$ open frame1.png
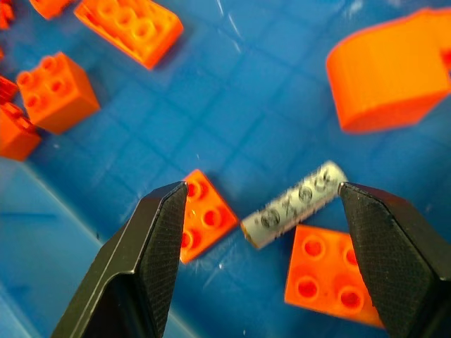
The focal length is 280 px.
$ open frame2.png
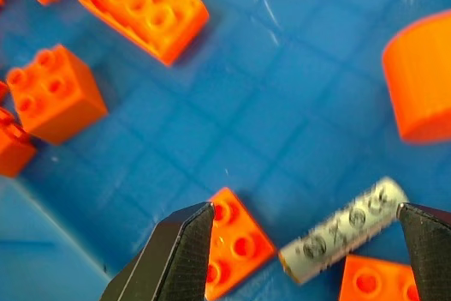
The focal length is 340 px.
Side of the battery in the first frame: right.
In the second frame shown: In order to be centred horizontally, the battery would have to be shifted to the left.
